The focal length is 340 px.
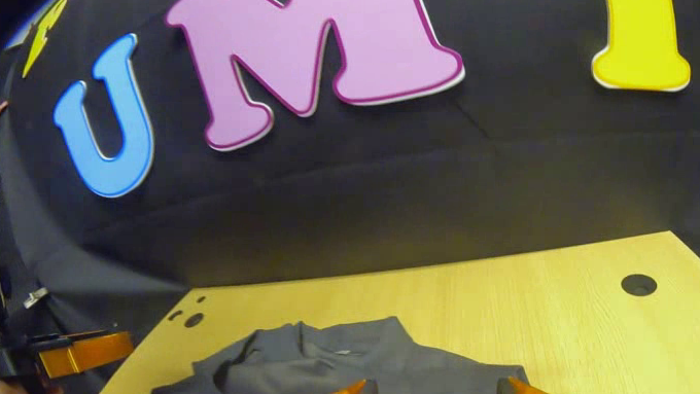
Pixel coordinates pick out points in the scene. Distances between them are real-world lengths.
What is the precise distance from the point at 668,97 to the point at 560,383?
1.465ft

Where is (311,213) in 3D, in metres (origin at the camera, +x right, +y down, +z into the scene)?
(-0.061, 0.028, 0.512)

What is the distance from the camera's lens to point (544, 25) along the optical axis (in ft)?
0.927

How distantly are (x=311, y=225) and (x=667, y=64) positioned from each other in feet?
1.952

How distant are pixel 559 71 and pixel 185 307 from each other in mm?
880

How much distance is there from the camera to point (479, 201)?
440 mm

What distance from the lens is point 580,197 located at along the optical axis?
0.397m

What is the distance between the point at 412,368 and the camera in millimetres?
332

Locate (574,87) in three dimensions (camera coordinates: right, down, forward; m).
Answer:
(0.258, -0.165, 0.315)

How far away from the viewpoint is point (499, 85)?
34.1 cm

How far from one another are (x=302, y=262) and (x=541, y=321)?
419 millimetres

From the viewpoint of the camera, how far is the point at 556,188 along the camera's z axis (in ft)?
1.313

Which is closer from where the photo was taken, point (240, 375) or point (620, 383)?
point (620, 383)

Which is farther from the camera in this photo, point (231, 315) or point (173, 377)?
point (231, 315)

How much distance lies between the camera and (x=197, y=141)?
18.28 inches

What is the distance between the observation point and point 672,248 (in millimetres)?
338

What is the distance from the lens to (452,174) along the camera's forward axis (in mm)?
424

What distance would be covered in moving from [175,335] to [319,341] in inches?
15.19

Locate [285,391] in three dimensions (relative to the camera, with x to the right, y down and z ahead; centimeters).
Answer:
(-10.1, 27.6, 35.6)

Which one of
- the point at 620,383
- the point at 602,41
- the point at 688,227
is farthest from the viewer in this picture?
the point at 688,227

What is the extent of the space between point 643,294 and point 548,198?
0.215 m

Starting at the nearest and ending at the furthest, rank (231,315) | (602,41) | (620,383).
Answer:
(620,383) < (602,41) < (231,315)

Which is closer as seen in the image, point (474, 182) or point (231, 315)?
point (474, 182)
